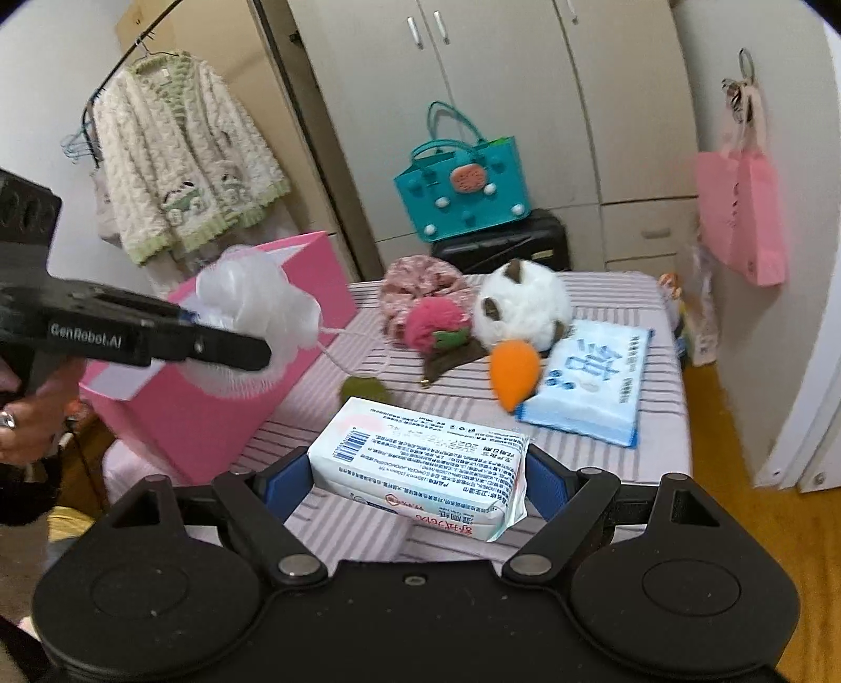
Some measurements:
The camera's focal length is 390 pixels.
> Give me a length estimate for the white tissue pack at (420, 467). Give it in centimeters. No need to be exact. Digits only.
8
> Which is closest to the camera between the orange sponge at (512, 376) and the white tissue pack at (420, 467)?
white tissue pack
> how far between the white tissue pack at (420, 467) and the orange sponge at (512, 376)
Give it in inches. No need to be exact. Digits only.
6
